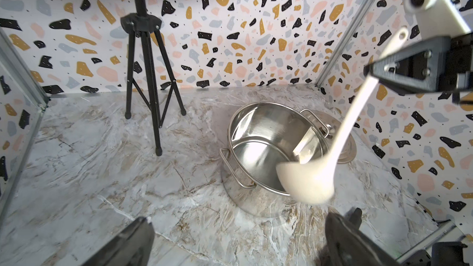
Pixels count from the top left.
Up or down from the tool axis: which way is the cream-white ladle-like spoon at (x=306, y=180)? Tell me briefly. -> Go down.
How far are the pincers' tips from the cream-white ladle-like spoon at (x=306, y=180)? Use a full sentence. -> From the end effector fingertips to the cream-white ladle-like spoon at (x=306, y=180) it is 17.9 centimetres.
